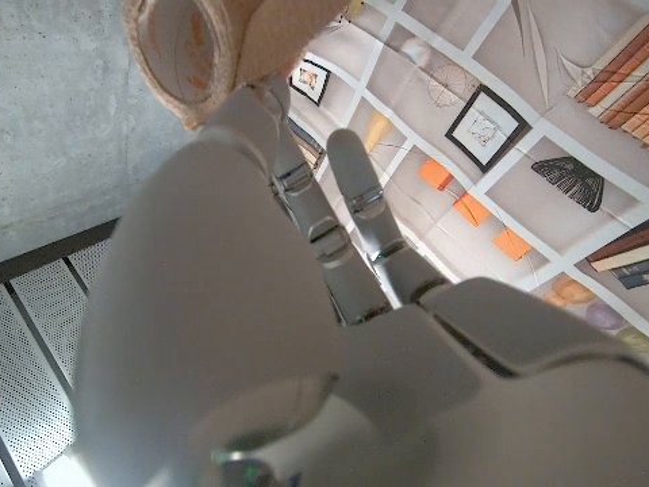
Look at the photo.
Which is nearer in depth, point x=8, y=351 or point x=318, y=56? Point x=318, y=56.
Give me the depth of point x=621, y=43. 49.0 cm.
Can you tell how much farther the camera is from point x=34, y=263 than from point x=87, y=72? 24.2 cm.
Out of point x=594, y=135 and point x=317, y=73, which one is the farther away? Point x=317, y=73.
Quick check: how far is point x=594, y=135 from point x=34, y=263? 166.7 cm.
